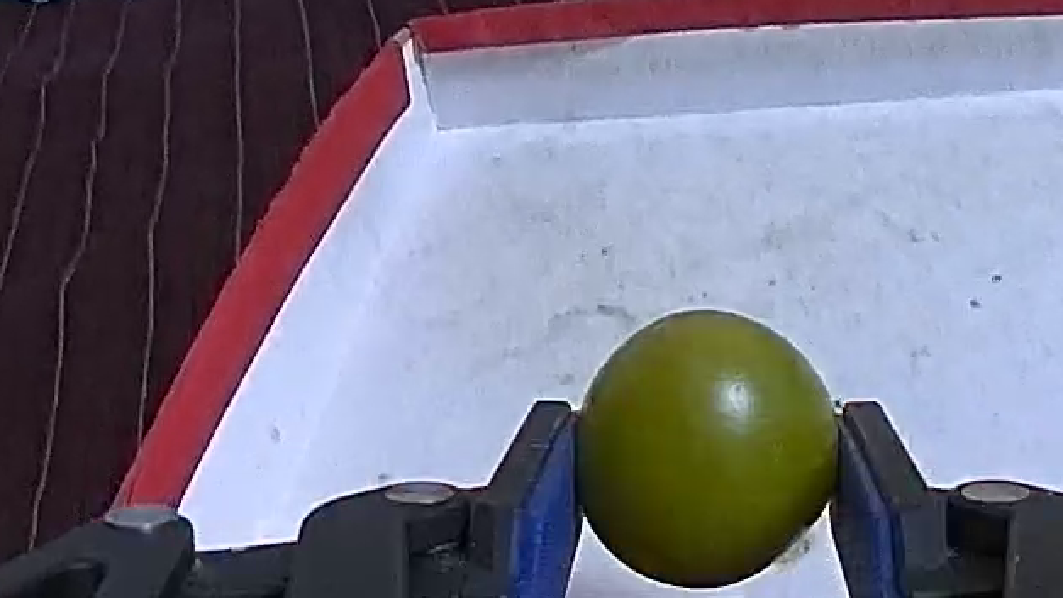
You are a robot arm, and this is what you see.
Tell me which of the shallow red-edged box and the round green fruit sits nearer to the lens. Use a full sentence. Answer: Of the shallow red-edged box and the round green fruit, the camera is closer to the round green fruit.
Not the length, the width: how wide is the round green fruit? (in centimetres) A rough figure will do. Use a full sentence. Answer: The round green fruit is roughly 3 cm across.
What is the direct line distance between the round green fruit located at (x=711, y=448) and the shallow red-edged box located at (x=278, y=207)? (in centimetres) A rough figure will do. Use a full sentence. Answer: As the crow flies, the round green fruit to the shallow red-edged box is 17 cm.
